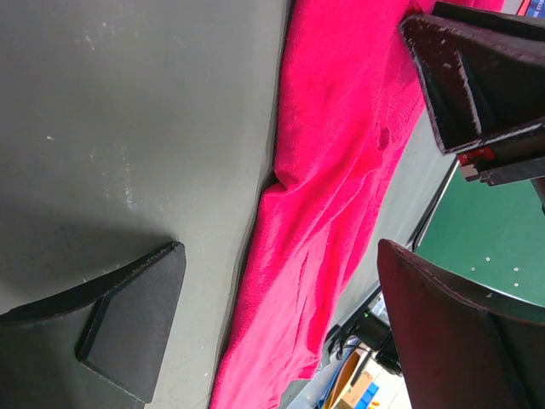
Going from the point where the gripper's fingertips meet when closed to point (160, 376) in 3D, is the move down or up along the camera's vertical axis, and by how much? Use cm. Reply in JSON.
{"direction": "down", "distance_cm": 8.5}

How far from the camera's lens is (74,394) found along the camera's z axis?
2.92 inches

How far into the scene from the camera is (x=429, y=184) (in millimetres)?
553

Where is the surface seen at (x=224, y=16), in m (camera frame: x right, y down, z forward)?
(-0.017, -0.062, 0.108)

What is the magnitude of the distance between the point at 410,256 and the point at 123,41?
0.371ft

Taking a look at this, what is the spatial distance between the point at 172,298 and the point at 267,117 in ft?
0.29

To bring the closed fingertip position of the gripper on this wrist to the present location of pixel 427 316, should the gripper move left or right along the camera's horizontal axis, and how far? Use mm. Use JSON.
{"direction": "right", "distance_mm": 43}

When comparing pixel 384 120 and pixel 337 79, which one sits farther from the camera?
pixel 384 120

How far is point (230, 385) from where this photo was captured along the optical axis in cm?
29.2

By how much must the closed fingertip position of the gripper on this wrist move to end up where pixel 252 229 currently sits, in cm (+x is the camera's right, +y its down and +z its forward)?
(-1.5, -0.5, 4.4)

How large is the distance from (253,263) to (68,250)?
10.7 cm

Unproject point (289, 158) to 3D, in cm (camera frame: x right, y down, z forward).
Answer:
(0.6, -2.3, 16.4)

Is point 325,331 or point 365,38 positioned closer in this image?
point 365,38

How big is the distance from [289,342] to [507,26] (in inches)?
12.72

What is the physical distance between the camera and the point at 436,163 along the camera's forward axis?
0.50m

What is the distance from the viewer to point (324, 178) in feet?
0.62

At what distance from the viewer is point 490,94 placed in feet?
0.56

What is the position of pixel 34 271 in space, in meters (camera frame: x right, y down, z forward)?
(-0.077, 0.021, 0.104)

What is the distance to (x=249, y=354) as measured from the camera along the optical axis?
286 mm

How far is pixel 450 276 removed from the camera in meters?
0.10

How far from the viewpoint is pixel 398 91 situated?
218 millimetres

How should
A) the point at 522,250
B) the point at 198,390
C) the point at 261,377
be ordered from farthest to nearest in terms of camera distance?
the point at 522,250 > the point at 261,377 > the point at 198,390

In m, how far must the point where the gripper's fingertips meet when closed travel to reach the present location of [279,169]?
0.04

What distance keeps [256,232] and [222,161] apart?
0.06 metres

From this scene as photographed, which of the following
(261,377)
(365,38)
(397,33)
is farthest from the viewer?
(261,377)

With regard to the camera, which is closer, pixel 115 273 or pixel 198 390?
pixel 115 273

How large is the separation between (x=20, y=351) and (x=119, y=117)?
67 millimetres
